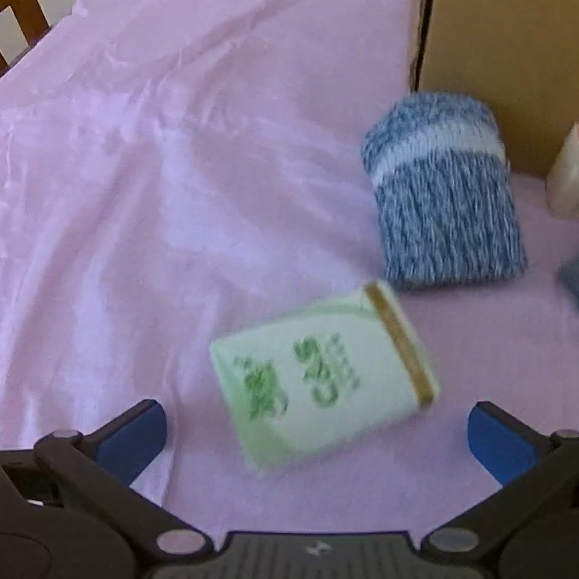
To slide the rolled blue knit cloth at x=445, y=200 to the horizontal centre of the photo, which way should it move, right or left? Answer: Left.
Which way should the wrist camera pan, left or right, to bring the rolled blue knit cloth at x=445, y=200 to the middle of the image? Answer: Right.
